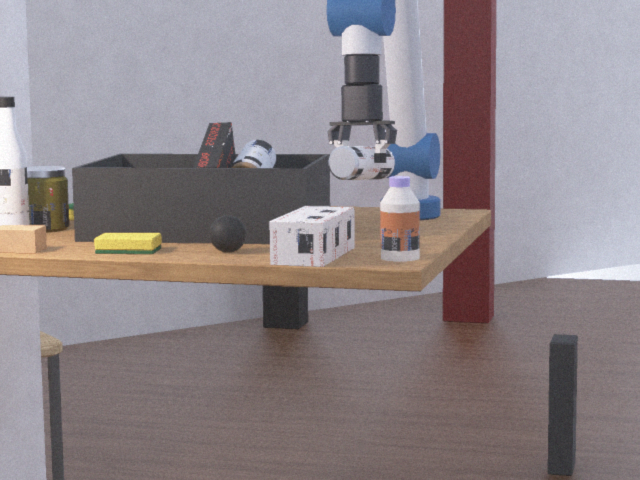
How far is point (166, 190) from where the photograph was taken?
84.52 inches

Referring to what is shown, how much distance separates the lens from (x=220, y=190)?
2.134 metres

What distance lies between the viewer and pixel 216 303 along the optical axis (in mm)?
5581

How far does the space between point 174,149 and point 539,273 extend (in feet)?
6.813

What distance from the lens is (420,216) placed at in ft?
7.816

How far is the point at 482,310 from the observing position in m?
5.534

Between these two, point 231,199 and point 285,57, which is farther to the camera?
point 285,57

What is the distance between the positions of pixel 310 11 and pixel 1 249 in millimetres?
3739

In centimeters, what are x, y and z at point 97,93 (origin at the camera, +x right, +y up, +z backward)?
(-85.3, 56.2, -518.2)

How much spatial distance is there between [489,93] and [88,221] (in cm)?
343.3

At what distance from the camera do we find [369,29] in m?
2.109

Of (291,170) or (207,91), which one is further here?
(207,91)

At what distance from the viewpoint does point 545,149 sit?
6.473m

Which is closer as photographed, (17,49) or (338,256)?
(338,256)

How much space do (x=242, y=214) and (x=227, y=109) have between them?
11.190ft

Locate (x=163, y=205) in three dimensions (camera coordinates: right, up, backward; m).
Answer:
(-0.249, 0.055, -2.151)

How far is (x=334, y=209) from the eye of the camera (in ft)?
6.739
